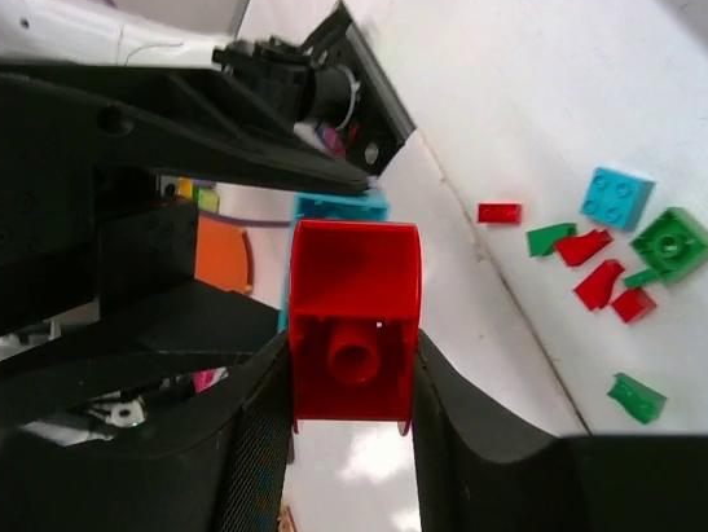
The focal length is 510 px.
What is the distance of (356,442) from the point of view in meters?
0.582

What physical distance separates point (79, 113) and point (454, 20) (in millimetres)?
373

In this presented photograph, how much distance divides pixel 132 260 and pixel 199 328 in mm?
38

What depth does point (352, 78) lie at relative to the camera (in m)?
0.523

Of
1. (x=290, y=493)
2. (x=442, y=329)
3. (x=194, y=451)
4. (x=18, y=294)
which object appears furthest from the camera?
(x=290, y=493)

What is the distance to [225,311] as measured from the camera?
21.8 centimetres

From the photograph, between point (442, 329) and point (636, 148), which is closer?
point (636, 148)

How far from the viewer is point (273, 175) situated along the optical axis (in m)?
0.165

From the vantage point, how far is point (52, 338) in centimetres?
19.3

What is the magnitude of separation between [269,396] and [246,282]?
0.689 m

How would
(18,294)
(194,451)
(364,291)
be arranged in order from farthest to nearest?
(18,294)
(364,291)
(194,451)

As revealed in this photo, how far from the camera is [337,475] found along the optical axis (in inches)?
24.40

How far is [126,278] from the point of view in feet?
0.674

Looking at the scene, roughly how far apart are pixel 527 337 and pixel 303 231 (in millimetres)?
297

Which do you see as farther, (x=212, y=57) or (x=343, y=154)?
(x=343, y=154)

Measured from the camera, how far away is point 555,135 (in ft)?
1.179

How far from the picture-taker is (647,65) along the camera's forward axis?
1.006 feet

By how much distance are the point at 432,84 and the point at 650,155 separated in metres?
0.211

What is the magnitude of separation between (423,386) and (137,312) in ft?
0.480

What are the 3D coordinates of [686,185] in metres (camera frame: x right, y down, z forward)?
(0.197, -0.048, 0.291)

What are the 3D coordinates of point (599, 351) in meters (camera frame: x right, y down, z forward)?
(0.169, 0.059, 0.338)

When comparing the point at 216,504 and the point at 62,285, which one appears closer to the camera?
the point at 216,504

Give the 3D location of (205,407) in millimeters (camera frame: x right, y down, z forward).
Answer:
(-26, 25, 88)
